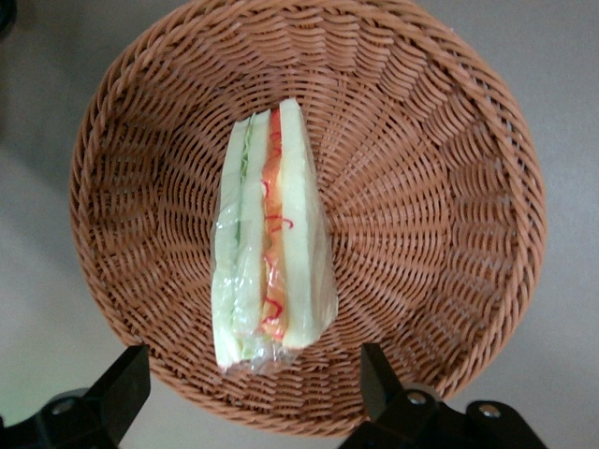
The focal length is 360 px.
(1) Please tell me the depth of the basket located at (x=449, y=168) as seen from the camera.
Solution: Roughly 23.4 centimetres.
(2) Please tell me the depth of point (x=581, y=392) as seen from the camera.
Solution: Roughly 28.5 centimetres.
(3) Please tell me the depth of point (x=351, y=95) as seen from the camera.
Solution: Roughly 23.2 centimetres.
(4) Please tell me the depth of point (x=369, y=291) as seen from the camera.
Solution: Roughly 26.5 centimetres.
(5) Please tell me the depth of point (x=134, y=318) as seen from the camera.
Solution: Roughly 26.6 centimetres.
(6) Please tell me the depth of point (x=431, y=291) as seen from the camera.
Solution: Roughly 26.2 centimetres.
